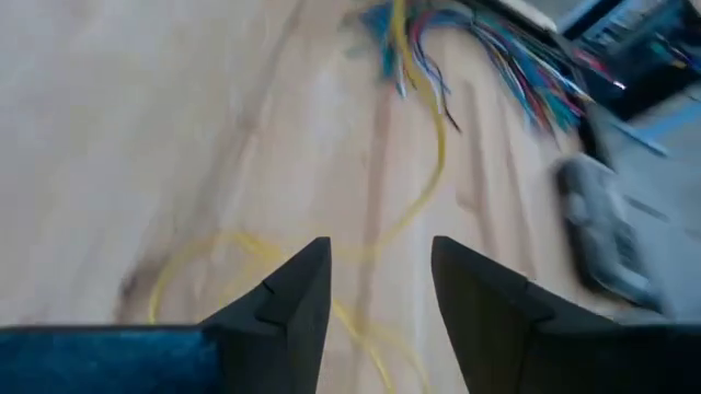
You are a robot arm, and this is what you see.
Depth to the surface at [482, 27], please. Give it in inches. Digits only.
=> 18.3
Give me the depth of the surface at [207, 222]. Give it in inches. Digits only.
=> 8.1
distance the surface at [198, 271] and the surface at [458, 100]
Give it in inches. Digits only.
=> 12.3
Give me the range from the camera to the surface at [514, 217]. Give it in inches. Digits only.
=> 13.2
how about the surface at [362, 194], is it farther than 6.9 inches from the camera
=> yes
How far is the surface at [96, 159] from where the picture was taken? Give it in inches. Digits only.
=> 7.7
At what distance from the camera does the surface at [198, 271] appear? Give it in inches. Digits only.
=> 7.5
How far away does the surface at [458, 100] sit from the point where this was shot? Give it in inches. Digits only.
=> 15.1
